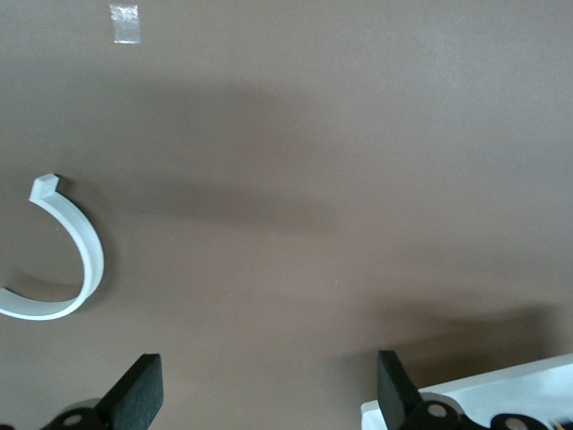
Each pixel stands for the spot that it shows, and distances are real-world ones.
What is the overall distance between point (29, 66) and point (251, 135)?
0.694 feet

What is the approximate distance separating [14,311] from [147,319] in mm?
147

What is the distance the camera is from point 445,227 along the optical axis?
365mm

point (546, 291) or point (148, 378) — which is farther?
point (546, 291)

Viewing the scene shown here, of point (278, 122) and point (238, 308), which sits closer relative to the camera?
point (278, 122)

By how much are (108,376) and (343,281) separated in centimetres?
33.5

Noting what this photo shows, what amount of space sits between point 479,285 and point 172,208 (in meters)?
0.336

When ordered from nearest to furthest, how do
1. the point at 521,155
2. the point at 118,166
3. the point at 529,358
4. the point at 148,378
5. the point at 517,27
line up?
the point at 148,378 → the point at 517,27 → the point at 521,155 → the point at 118,166 → the point at 529,358

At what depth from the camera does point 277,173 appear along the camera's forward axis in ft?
1.175

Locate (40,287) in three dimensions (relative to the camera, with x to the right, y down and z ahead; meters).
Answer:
(-0.288, 0.085, 0.429)

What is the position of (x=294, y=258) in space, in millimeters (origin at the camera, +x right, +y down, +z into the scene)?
(9, 46, 390)

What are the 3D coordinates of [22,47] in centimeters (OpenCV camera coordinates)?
(-23.7, -15.0, 33.4)

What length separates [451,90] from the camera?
31.9 centimetres

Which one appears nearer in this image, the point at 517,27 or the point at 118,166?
the point at 517,27

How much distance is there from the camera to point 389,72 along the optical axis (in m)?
0.318

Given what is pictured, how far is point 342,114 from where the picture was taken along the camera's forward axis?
33.3cm

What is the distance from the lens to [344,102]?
12.96 inches

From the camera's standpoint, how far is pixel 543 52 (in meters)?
0.302

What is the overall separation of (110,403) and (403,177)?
0.304 metres

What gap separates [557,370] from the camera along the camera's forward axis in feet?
1.074

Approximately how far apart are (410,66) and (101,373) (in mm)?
509

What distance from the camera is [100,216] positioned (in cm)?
39.0

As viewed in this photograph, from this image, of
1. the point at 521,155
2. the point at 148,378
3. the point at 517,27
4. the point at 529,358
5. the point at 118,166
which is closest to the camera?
the point at 148,378
